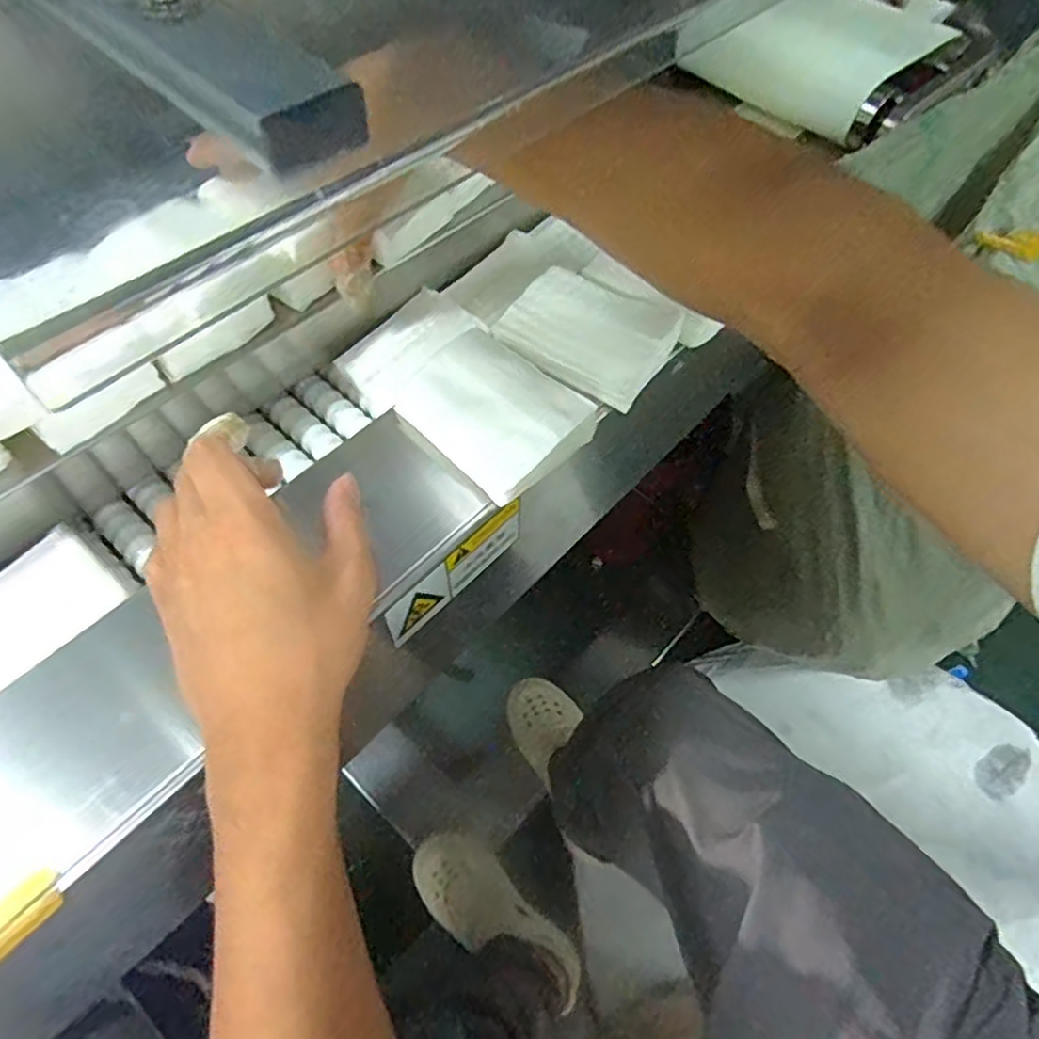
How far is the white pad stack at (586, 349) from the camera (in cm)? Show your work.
Edges: (521, 294), (662, 368)
Actual size ≈ 10.3 cm
Apparent size = sqrt((662 - 521)^2 + (368 - 294)^2) = 159 px
Focal length ≈ 680 px
Depth = focal length * actual size / apparent size = 680 * 10.3 / 159 = 44.1 cm
